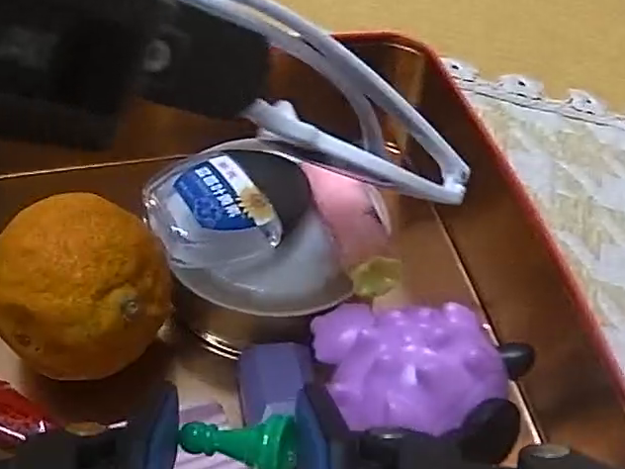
If the photo were rotated 180 degrees, which side of the purple toy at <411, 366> would the orange at <76, 272> be on, right or left?

right

If the purple toy slid into the orange at <76, 272>, which way would the orange at <76, 272> get knocked from the camera's view, left or right?

left

